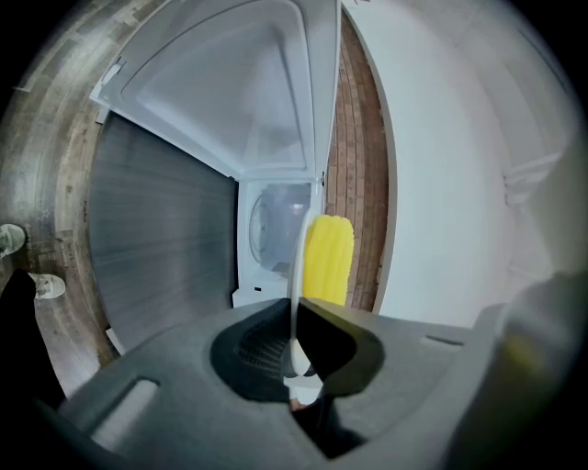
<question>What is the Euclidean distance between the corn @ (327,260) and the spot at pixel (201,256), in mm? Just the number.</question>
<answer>271</answer>
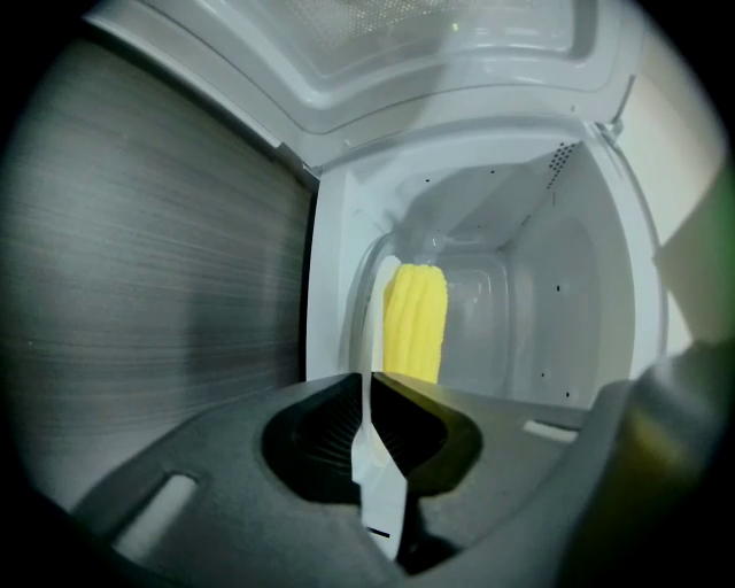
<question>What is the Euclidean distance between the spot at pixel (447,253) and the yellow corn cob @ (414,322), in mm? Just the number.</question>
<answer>236</answer>
